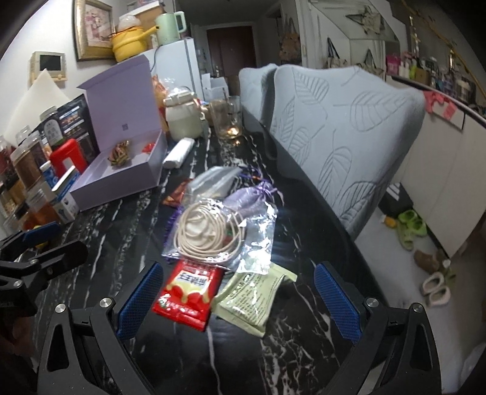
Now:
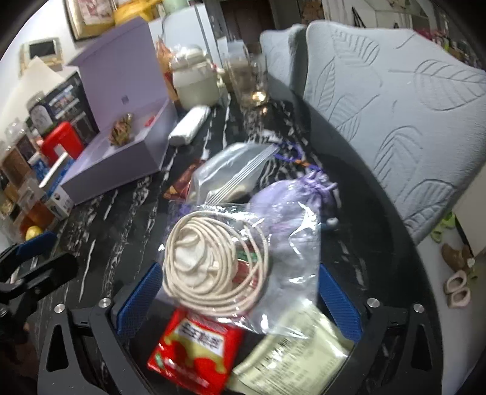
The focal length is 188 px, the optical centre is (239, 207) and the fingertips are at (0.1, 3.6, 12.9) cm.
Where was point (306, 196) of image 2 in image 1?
[256, 195]
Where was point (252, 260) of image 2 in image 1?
[235, 232]
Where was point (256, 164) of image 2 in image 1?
[227, 178]
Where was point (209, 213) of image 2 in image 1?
[209, 202]
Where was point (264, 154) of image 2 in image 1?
[233, 172]
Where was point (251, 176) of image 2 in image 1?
[224, 186]
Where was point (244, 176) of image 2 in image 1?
[220, 186]
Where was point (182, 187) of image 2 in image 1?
[177, 196]
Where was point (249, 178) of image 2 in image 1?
[223, 188]
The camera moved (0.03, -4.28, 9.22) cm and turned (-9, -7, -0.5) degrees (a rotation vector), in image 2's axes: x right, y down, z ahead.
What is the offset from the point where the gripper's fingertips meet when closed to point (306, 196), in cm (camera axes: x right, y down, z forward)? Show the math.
Match in image 1: (256, 195)
Lens distortion: small
Without the rotation = (256, 195) rotated by (9, 7, 0.5) degrees = (280, 164)
Shift in y = 164 − 196 = -32 px
Pixels from centre = 164 − 207 = -43 px
Depth = (focal length × move down − pixels from centre × move ahead) / shift = (188 × (-4.28) − (-43) × 9.22) / (-32) = (-804.64 − (-396.46)) / (-32) = -408.18 / (-32) = 12.8 cm
Right of the camera ≈ 4.8 cm
Down from the camera ≈ -0.8 cm
Offset = (right, down, depth) − fingertips = (4.8, -0.8, 12.8) − (0.1, 3.6, 12.9) = (4.7, -4.4, -0.1) cm
Between the fingers? no
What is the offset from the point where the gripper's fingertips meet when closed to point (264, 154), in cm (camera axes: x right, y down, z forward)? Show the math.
Match in image 1: (233, 172)
Lens distortion: too large to triangulate
Depth ≈ 16.5 cm
Right of the camera ≈ 2.3 cm
Down from the camera ≈ -4.9 cm
Offset = (right, down, depth) − fingertips = (2.3, -4.9, 16.5) − (0.1, 3.6, 12.9) = (2.2, -8.5, 3.6) cm
Between the fingers? no
